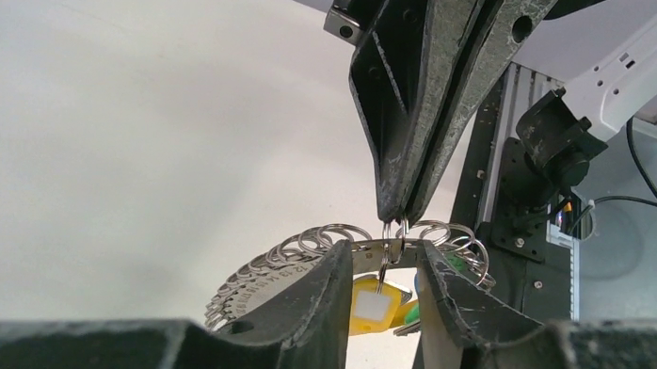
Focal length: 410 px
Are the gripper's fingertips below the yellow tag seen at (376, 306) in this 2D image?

No.

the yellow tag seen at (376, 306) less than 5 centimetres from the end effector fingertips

Yes.

